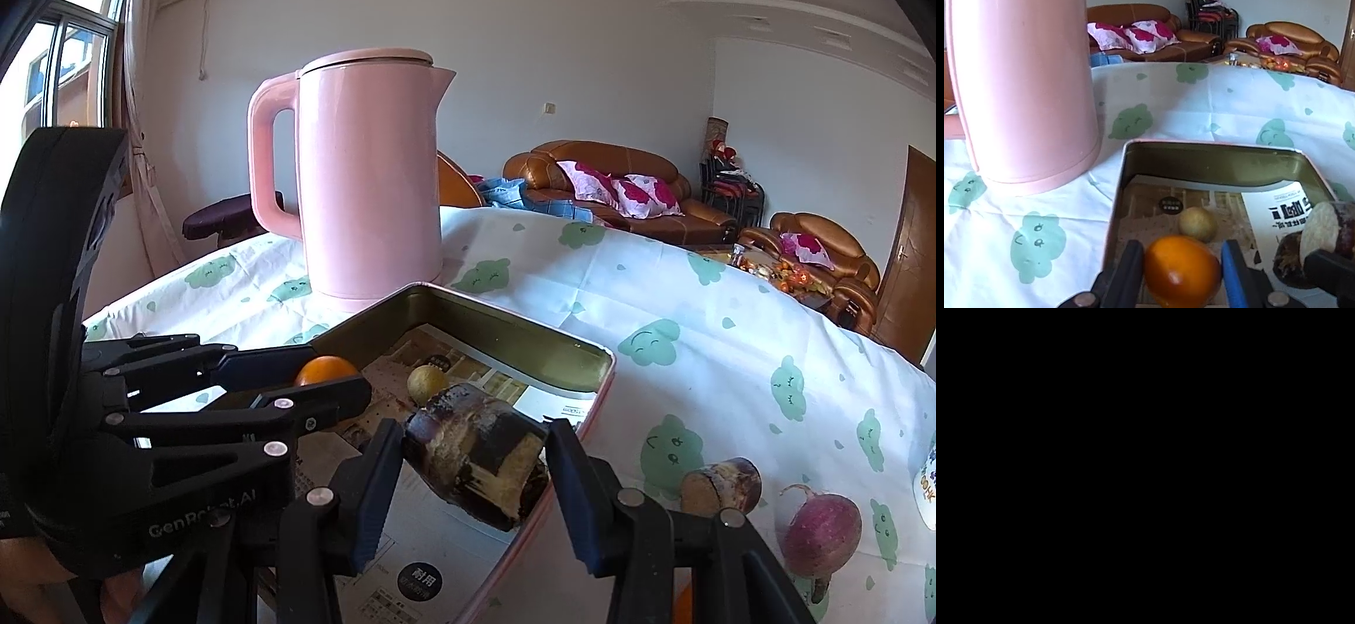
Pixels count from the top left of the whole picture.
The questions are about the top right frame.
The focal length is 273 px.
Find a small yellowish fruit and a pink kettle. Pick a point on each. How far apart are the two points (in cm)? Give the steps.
Small yellowish fruit: pixel (1198, 224), depth ≈ 17.6 cm
Pink kettle: pixel (1021, 53), depth ≈ 16.0 cm
Offset in the image plane ≈ 17.8 cm
Depth offset = 17.6 − 16.0 = 1.6 cm
Straight-line distance = √(offset in the image plane² + depth offset²) = √(17.8² + 1.6²) = 17.9 cm
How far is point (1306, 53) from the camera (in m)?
3.041
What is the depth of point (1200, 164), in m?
0.227
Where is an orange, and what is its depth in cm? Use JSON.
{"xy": [1181, 274], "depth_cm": 10.6}
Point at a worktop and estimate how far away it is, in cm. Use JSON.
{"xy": [967, 231], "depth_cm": 17.0}
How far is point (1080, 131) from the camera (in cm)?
23.5
